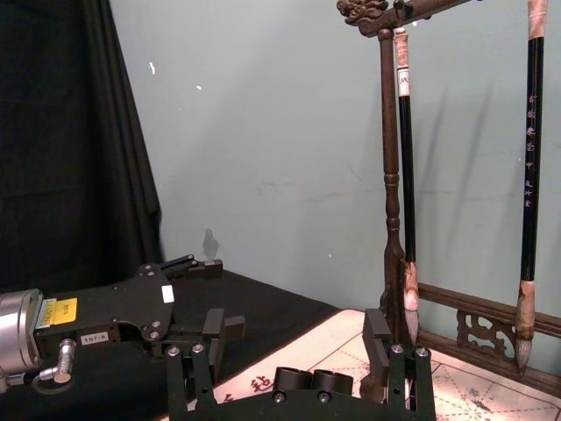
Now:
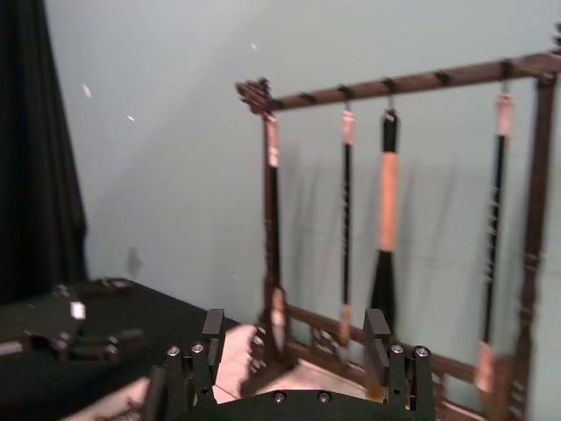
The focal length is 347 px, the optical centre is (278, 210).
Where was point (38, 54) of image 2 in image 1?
[103, 37]
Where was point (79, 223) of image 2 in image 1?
[153, 207]
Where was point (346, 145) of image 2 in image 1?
[533, 39]
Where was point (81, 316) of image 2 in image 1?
[171, 300]
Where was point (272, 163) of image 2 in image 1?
[400, 92]
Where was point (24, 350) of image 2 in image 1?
[112, 341]
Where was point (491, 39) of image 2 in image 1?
out of view
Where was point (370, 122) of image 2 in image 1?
[528, 30]
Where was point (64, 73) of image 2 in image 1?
[129, 53]
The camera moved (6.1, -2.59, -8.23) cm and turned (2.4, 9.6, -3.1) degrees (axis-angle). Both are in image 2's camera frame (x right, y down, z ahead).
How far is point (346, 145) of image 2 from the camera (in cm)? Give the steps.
Match in image 1: (533, 39)
Lens distortion: small
Corrected for the turn = (533, 39) rotated by (-2.4, -9.6, 3.1) degrees = (456, 83)
Parallax in x = 456 - 346 = 110 px
Pixels from centre = 456 - 278 = 178 px
Depth = (focal length * move right - pixels from centre * move ahead) / parallax = (347 * 6.1 - 178 * (-8.23)) / 110 = (2116.7 - (-1464.94)) / 110 = 3581.64 / 110 = 32.6 cm
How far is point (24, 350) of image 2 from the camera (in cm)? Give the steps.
Match in image 1: (112, 341)
Lens distortion: small
Corrected for the turn = (112, 341) rotated by (-2.4, -9.6, 3.1) degrees = (21, 361)
Parallax in y = 361 - 350 = 11 px
Pixels from centre = 361 - 210 = 151 px
Depth = (focal length * move down - pixels from centre * move ahead) / parallax = (347 * (-2.59) - 151 * (-8.23)) / 11 = (-898.73 - (-1242.73)) / 11 = 344 / 11 = 31.3 cm
